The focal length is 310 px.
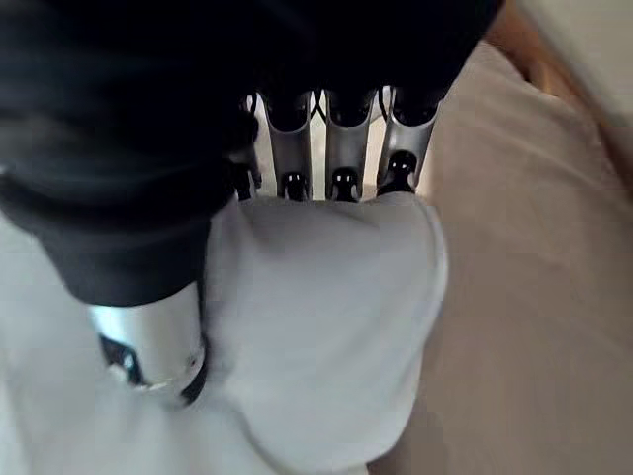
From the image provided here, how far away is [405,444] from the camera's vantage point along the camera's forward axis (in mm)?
160

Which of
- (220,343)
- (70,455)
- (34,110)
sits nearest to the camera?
(34,110)

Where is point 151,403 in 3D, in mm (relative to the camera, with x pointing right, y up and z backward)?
(-57, -58, -120)

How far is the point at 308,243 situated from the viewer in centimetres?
10.1

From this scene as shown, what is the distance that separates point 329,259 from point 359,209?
0.023m

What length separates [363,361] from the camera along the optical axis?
10.3 centimetres

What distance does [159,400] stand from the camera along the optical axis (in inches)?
3.76

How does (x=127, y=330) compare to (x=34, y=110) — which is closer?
(x=34, y=110)

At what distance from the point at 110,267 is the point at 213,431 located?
7.0 centimetres

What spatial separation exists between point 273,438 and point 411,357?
5.4cm

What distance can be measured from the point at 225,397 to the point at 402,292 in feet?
0.219

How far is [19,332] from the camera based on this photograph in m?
0.143

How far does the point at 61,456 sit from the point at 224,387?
8.6cm

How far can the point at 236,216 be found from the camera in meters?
0.092

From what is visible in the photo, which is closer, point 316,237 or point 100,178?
point 100,178

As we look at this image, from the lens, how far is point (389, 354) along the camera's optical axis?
0.105 m

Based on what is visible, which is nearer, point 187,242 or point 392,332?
point 187,242

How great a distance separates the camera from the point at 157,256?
6.5 cm

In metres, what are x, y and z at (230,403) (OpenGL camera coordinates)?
(-0.022, -0.048, -0.099)

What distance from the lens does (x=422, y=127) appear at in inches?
4.33

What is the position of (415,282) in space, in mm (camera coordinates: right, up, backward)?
(39, -10, -106)

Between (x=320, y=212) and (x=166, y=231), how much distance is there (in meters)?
0.056

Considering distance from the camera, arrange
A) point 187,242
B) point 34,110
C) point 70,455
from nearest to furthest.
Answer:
1. point 34,110
2. point 187,242
3. point 70,455
